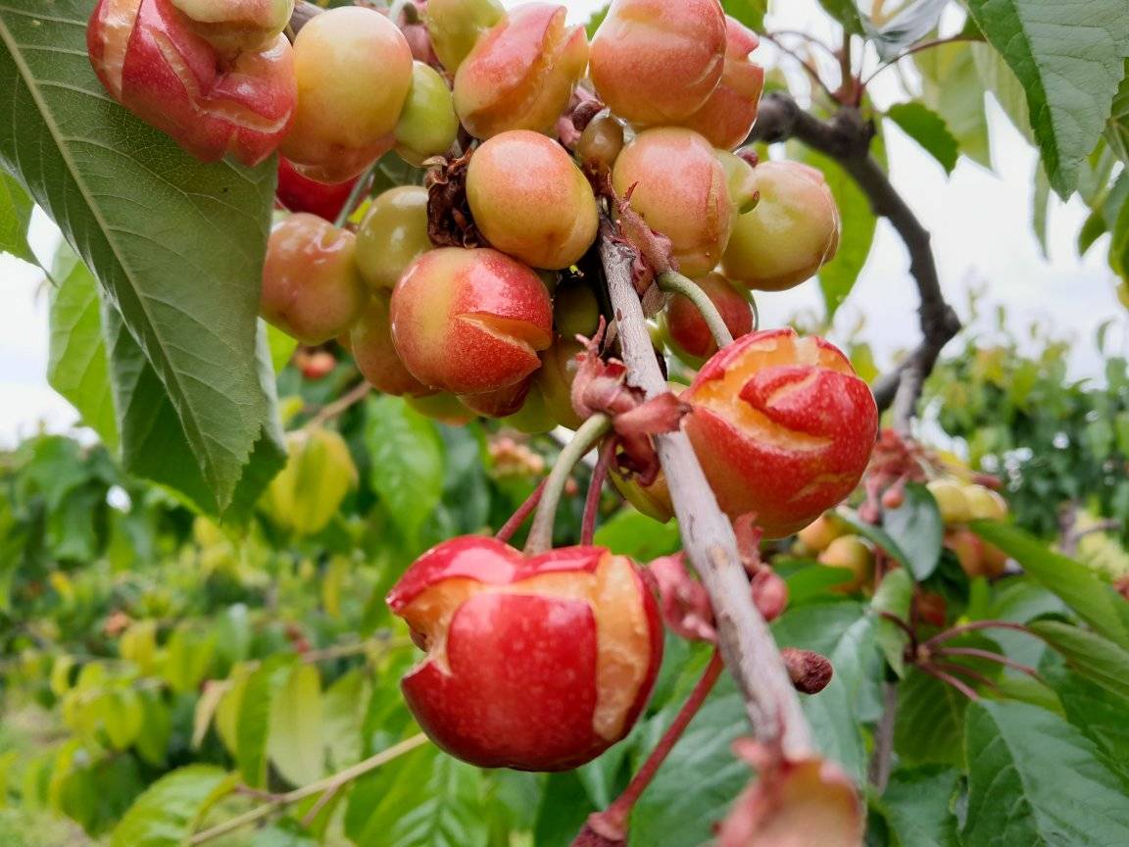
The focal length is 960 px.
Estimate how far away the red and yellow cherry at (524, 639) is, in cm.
7.8
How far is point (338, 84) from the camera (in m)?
0.120
